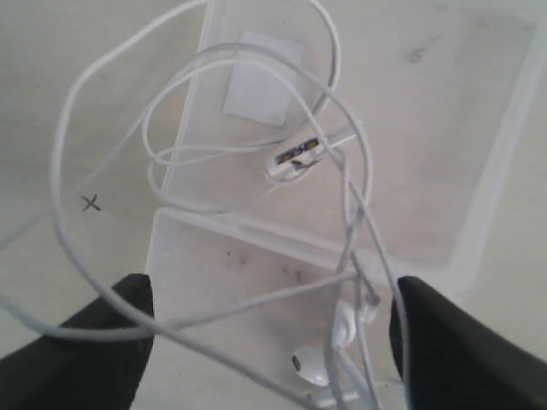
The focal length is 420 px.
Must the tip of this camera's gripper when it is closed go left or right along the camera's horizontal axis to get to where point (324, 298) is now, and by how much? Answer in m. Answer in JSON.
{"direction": "right", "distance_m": 0.021}

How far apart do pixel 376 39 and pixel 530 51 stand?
0.169ft

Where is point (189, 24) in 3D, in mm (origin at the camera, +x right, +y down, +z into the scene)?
(-34, -66, 171)

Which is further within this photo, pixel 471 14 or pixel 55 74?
pixel 55 74

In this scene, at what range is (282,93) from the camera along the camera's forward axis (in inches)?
6.45

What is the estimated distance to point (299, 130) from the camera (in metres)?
0.163

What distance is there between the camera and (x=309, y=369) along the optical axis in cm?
16.3

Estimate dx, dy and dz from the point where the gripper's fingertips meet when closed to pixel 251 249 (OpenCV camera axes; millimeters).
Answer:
(-8, -7, 50)

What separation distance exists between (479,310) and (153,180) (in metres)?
0.136

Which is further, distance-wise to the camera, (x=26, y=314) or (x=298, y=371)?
(x=26, y=314)

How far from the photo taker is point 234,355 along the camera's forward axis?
175 mm

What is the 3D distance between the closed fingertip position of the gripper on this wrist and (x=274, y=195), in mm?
55

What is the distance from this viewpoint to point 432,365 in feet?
0.309

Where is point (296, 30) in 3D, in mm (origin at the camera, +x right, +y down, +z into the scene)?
(9, -60, 161)

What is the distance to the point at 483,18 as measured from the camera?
0.148m

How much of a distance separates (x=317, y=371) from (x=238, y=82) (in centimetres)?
11.6

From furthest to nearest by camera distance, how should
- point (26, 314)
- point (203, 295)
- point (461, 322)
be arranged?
point (26, 314) > point (203, 295) > point (461, 322)

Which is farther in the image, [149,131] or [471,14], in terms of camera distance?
[149,131]

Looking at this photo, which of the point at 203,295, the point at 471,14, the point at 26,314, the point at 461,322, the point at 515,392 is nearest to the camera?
the point at 515,392

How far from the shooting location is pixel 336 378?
159mm

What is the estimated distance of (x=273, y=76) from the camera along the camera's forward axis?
164 mm

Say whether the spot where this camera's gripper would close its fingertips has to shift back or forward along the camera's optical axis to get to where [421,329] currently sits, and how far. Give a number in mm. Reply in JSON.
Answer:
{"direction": "back", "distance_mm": 21}

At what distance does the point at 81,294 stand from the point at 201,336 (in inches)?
2.29

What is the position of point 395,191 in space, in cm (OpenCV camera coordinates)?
(4.6, 0.1, 15.6)

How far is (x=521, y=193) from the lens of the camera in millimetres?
149

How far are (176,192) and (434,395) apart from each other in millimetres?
120

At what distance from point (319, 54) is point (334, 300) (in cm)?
9.4
